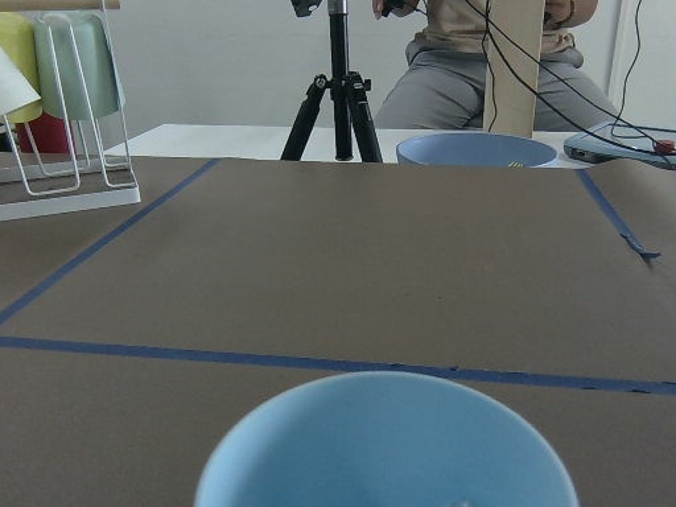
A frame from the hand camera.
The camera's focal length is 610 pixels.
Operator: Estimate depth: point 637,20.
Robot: About 225.4cm
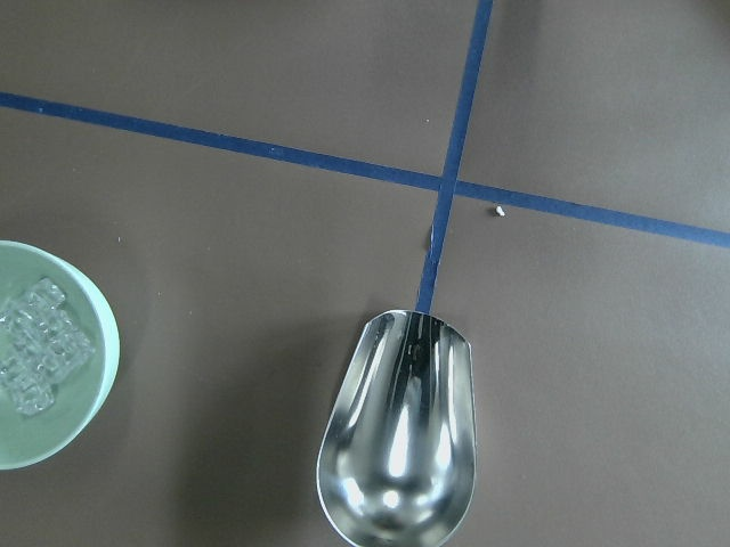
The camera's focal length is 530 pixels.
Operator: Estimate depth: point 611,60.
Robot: About 36.1cm
